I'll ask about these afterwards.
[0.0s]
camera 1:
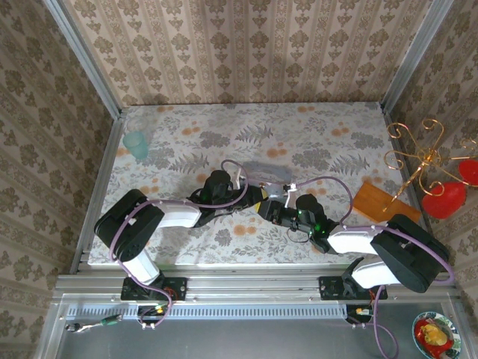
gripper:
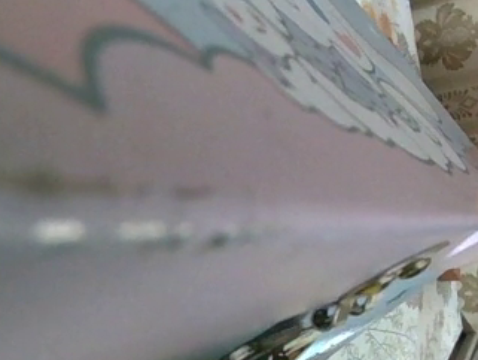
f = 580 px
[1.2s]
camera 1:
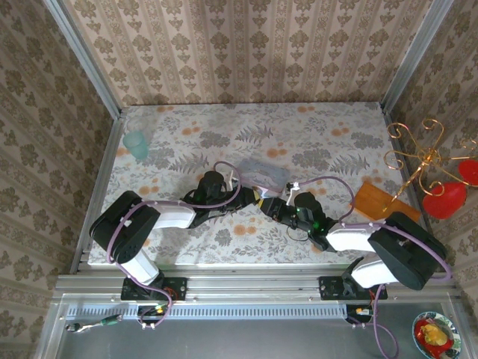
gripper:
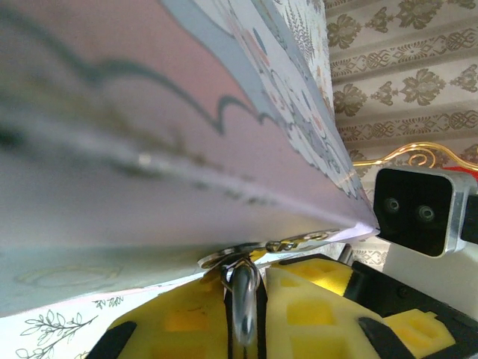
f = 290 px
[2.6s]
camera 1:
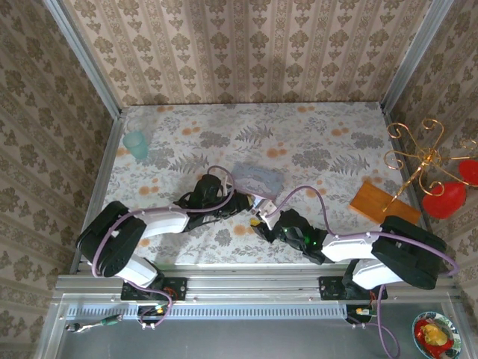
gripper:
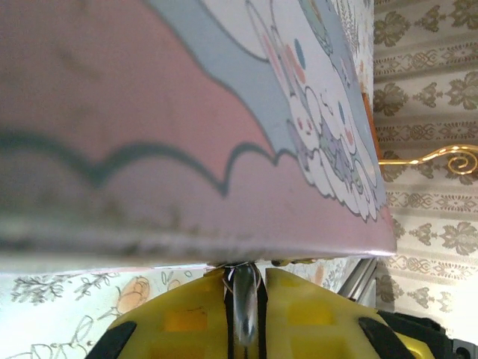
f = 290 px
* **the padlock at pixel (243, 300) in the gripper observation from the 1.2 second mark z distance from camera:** 0.061 meters
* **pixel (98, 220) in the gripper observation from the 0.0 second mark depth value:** 0.055 meters
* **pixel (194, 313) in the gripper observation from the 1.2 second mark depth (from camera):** 0.067 meters
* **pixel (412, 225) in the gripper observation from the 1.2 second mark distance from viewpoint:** 0.151 meters
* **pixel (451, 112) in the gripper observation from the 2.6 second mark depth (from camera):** 0.551 meters
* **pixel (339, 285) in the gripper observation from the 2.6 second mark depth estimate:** 0.430 meters
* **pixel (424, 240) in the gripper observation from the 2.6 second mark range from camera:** 0.599 meters
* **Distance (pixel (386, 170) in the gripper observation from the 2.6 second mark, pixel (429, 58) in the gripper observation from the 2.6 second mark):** 0.233 meters
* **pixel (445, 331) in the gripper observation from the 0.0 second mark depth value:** 0.536 meters
